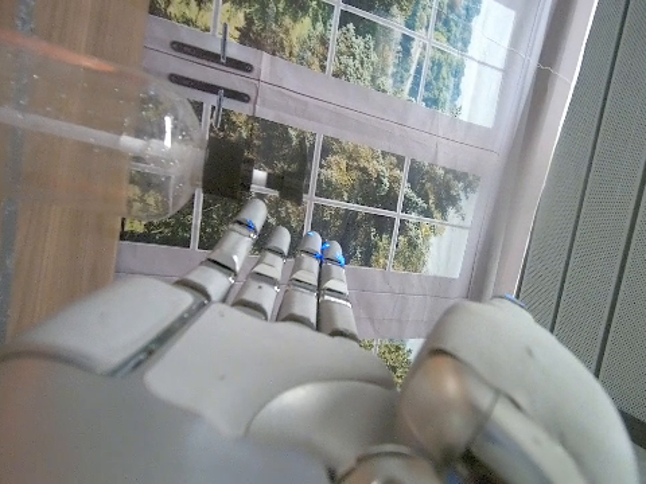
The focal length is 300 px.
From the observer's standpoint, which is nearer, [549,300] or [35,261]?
[35,261]

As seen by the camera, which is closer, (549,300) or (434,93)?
(434,93)

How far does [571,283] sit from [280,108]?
138.3 cm

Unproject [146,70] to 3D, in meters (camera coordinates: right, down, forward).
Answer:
(-0.283, -0.255, 0.515)

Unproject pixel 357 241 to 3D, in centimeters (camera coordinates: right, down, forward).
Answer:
(7.6, -0.1, 64.9)

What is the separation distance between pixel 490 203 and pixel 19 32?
2.626ft

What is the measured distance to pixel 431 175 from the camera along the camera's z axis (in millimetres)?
673

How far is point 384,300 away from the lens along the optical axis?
27.07 inches

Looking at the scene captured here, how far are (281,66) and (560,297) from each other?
142.3 centimetres

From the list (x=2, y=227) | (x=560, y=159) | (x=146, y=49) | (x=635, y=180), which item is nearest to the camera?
(x=2, y=227)

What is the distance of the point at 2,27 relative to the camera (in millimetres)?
237

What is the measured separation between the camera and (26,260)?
0.308m

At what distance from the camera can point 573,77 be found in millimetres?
693

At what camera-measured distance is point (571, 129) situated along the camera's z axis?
124.8 cm

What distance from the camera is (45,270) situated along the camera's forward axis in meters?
0.341

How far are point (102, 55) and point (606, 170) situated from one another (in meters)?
1.618

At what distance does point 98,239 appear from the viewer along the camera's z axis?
45.6 cm

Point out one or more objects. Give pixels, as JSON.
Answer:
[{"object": "bottle", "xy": [55, 128]}]
